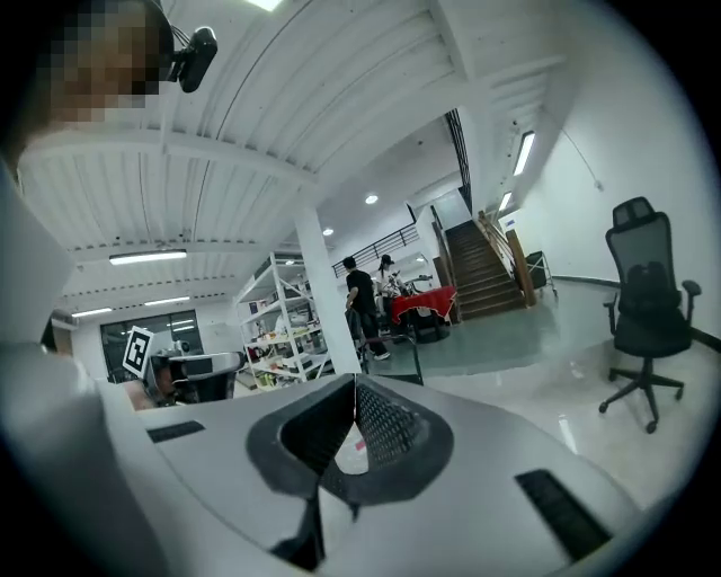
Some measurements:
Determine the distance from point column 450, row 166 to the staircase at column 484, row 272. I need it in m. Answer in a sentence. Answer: Point column 450, row 166 and the staircase at column 484, row 272 sit about 4.59 metres from each other.
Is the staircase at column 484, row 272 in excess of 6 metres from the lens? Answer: nope
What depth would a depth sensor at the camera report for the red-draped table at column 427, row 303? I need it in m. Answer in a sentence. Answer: The camera is separated from the red-draped table at column 427, row 303 by 2.24 metres.
